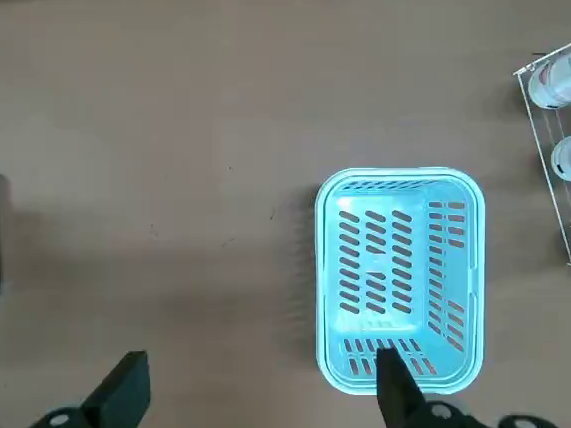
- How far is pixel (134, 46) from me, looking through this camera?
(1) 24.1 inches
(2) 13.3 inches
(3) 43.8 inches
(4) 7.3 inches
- (1) 24.1 inches
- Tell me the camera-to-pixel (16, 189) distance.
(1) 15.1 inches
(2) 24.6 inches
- (2) 24.6 inches
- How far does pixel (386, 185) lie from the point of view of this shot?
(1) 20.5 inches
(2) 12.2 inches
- (1) 20.5 inches
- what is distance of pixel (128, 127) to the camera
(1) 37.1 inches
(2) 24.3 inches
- (2) 24.3 inches
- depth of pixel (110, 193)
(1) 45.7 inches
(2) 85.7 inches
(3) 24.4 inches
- (3) 24.4 inches
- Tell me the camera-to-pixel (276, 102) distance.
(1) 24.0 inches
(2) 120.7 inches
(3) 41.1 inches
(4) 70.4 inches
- (1) 24.0 inches
